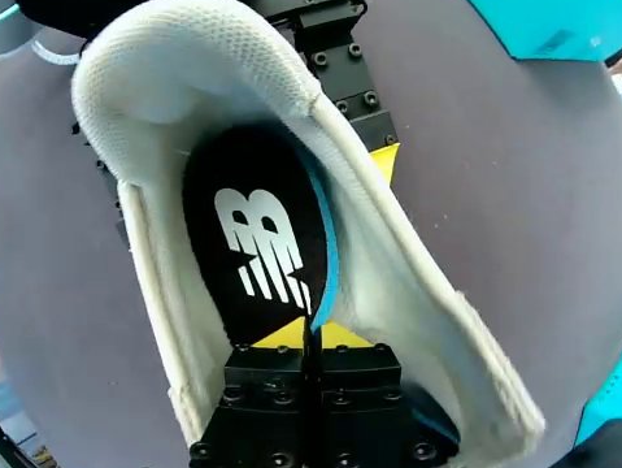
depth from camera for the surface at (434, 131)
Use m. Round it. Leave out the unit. 0.15
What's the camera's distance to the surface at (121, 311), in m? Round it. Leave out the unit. 0.14
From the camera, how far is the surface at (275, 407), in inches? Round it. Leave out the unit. 3
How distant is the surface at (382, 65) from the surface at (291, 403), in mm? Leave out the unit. 189
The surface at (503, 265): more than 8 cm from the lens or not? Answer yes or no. Yes
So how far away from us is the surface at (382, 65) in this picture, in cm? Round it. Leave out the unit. 15
